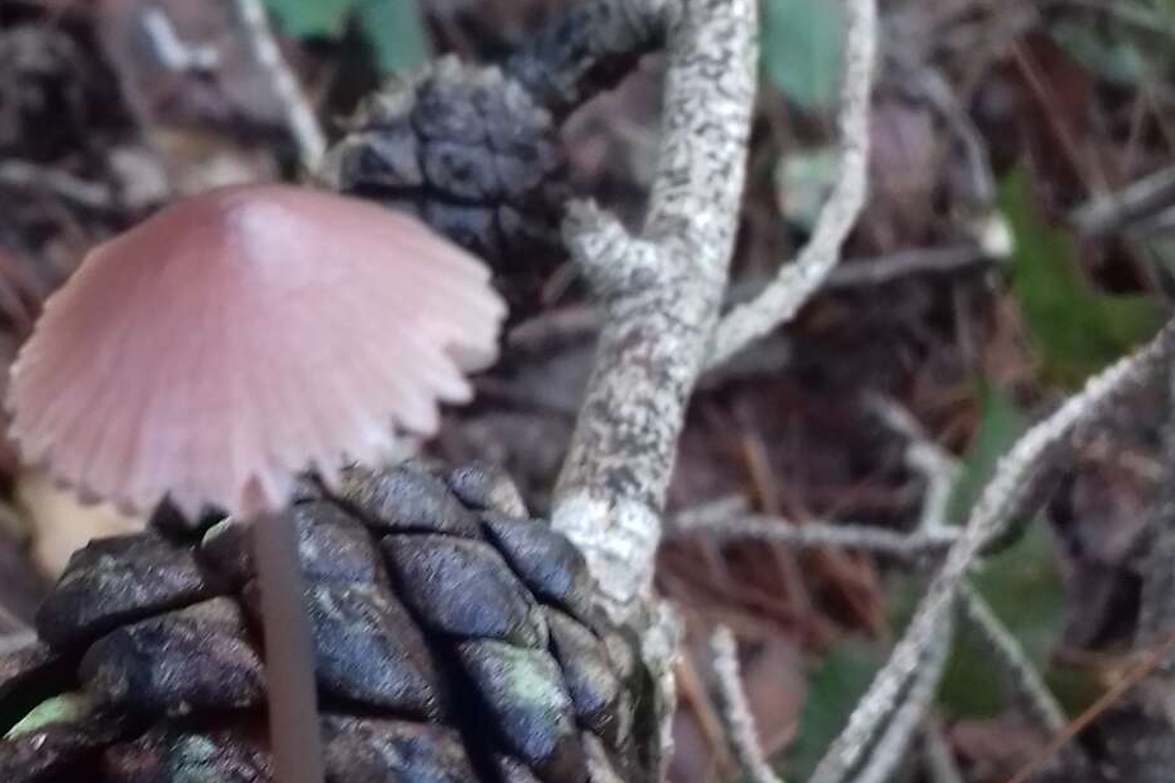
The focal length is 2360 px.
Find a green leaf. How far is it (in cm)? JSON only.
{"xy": [1066, 295], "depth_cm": 29.9}
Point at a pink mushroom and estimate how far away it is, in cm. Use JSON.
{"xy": [256, 402], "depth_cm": 14.7}
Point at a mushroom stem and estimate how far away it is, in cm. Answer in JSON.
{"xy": [298, 718], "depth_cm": 15.2}
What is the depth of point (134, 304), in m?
0.15
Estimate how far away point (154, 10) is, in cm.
39.2
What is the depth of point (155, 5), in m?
0.39
